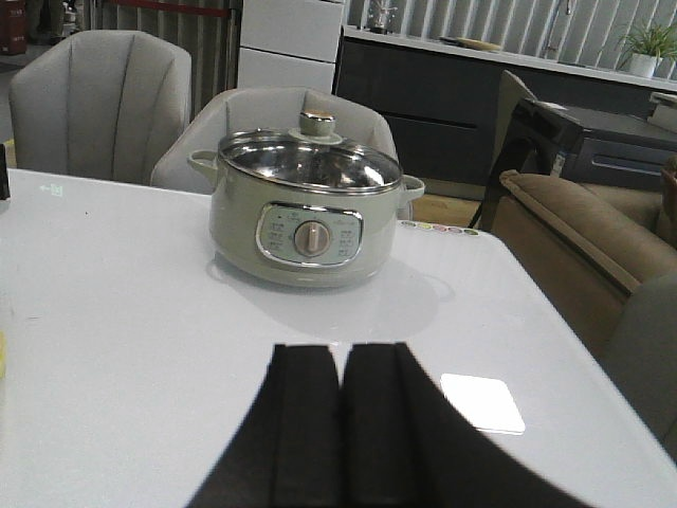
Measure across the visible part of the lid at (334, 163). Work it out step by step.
Real size ~ 22.9 cm
Edge pixels: (219, 150), (401, 172)
Size in the image = sqrt((401 - 219)**2 + (172 - 150)**2) = 183 px
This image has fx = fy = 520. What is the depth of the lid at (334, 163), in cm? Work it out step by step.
Distance from the camera = focal length * real size / size in the image = 520 * 22.9 / 183 = 65.1 cm
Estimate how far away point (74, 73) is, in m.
1.409
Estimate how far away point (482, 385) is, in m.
0.532
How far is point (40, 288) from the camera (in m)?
0.563
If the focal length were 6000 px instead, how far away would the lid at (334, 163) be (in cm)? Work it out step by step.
Distance from the camera = focal length * real size / size in the image = 6000 * 22.9 / 183 = 750.8 cm
